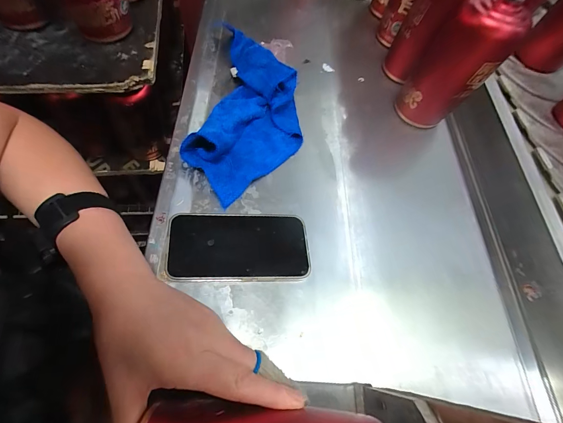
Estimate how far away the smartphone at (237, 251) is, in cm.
32.7
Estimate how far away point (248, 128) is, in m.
0.393
